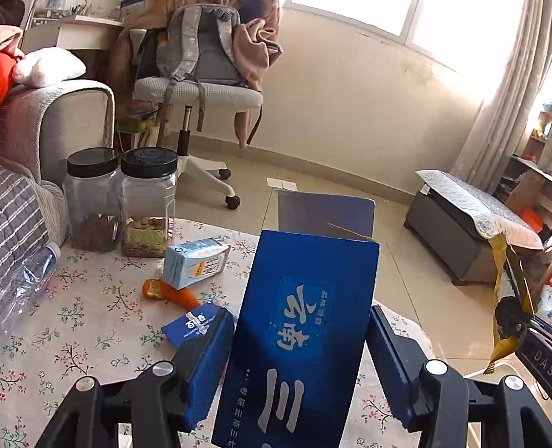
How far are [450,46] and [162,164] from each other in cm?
198.2

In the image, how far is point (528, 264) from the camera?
108.4 centimetres

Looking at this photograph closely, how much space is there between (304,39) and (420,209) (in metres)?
1.25

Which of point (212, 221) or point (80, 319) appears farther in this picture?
point (212, 221)

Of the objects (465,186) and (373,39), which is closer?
(465,186)

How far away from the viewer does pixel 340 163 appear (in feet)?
6.03

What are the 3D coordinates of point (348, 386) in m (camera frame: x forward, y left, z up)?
(0.085, -0.025, -0.058)

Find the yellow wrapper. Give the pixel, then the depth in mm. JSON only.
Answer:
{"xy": [508, 290], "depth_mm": 159}

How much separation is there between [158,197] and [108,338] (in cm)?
21.9

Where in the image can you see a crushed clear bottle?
(24, 281)

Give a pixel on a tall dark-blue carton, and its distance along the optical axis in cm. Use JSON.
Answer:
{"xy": [301, 353], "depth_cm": 9.4}

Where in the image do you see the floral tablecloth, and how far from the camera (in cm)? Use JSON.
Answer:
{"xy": [78, 353], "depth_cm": 25.2}

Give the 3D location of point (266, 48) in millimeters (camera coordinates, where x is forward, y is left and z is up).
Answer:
(940, 51, 685)

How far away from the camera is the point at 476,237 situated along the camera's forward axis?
3.249ft

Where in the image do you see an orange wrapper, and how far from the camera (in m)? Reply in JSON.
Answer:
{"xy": [169, 294], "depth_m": 0.367}

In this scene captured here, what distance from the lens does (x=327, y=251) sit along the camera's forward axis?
0.357 ft

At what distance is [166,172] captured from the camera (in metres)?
0.39

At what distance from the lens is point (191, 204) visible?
45.90 inches

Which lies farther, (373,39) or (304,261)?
(373,39)

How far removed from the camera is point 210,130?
1.81m

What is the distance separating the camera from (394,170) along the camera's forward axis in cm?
181.2

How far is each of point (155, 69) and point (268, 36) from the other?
1.620 ft
